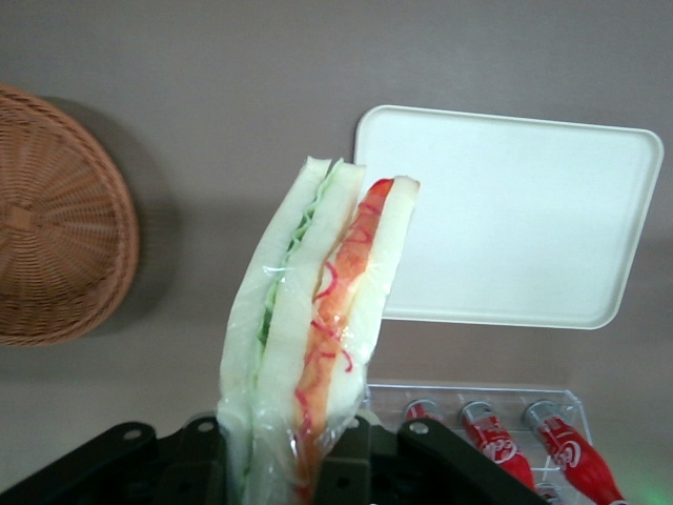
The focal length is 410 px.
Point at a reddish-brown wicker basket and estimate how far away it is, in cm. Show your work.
Position in the image: (68, 223)
Edge pixels: (69, 117), (69, 339)
Apparent span = 339 - 117 = 222 px
Physical span ~ 25.5 cm
Distance from the camera = focal length * physical span / apparent span = 410 * 25.5 / 222 = 47.1 cm
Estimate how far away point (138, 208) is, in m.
0.497
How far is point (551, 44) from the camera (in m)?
0.466
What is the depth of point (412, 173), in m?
0.498
